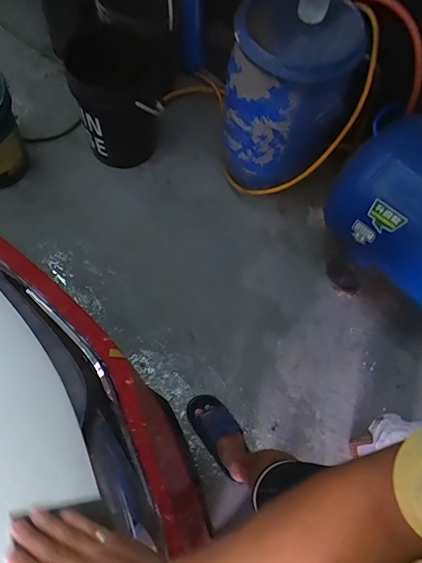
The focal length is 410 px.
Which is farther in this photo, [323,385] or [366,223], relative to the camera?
[323,385]

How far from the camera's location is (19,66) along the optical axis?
2.032 metres

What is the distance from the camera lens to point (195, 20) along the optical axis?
6.687ft

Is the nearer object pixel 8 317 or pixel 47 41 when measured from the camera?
pixel 8 317

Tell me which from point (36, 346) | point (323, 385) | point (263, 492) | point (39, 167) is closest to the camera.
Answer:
point (36, 346)

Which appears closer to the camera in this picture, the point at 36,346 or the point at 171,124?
the point at 36,346

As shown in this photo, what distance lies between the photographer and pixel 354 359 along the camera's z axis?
1.444 metres

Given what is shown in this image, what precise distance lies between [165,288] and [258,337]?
367 mm

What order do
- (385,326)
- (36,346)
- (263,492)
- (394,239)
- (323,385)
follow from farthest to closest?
(385,326) → (323,385) → (394,239) → (263,492) → (36,346)

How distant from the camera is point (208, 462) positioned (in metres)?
1.210

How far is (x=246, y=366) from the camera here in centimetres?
136.8

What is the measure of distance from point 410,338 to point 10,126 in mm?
1630

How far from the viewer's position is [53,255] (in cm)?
148.0

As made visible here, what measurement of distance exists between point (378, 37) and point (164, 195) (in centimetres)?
95.0

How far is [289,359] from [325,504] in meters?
1.045

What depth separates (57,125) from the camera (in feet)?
5.952

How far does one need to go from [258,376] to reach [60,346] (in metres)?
0.845

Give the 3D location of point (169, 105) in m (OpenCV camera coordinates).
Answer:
(-0.175, -0.734, 1.792)

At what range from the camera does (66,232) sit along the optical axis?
1572 mm

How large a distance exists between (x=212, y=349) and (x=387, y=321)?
25.25 inches

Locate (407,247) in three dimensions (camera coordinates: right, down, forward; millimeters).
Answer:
(567, -95, 1227)

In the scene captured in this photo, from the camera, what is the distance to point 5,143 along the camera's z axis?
5.036 ft

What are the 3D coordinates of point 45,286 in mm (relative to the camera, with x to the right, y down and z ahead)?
(-366, 11, 899)
